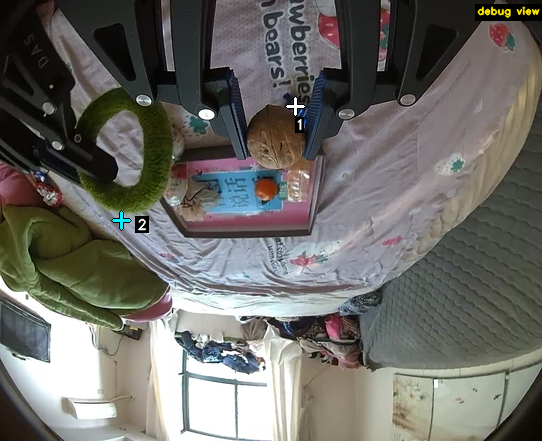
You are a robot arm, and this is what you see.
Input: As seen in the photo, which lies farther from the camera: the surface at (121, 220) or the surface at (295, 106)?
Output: The surface at (121, 220)
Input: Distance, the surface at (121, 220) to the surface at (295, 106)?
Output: 52.4 cm
